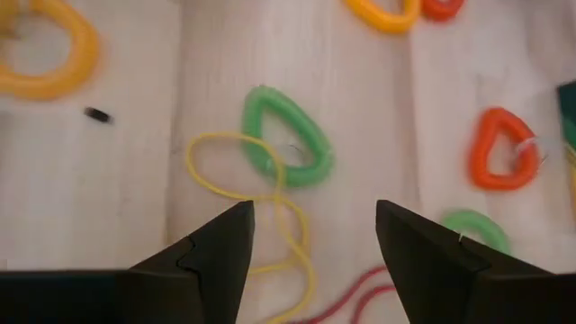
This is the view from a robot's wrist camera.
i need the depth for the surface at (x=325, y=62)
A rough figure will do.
17 centimetres
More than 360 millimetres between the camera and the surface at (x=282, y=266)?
No
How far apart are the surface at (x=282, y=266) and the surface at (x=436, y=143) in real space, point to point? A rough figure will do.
12 centimetres
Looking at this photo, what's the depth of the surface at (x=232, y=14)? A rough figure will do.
16 centimetres
